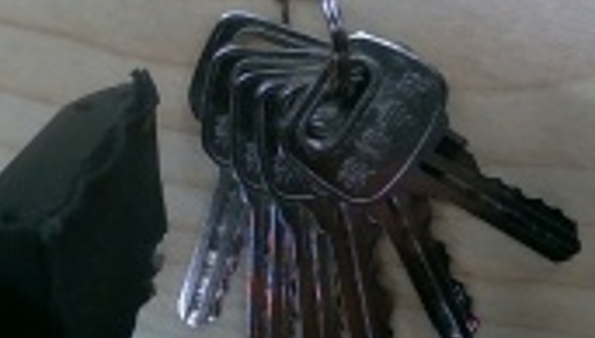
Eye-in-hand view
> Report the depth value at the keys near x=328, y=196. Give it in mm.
120 millimeters.
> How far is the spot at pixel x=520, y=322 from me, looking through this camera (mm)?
125 millimeters.
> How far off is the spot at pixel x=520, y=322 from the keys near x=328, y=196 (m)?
0.038 meters.
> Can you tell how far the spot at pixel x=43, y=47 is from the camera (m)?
0.123 meters.
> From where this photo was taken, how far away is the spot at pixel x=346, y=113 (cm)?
11.5 centimeters.
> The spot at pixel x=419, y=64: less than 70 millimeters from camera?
Nope.
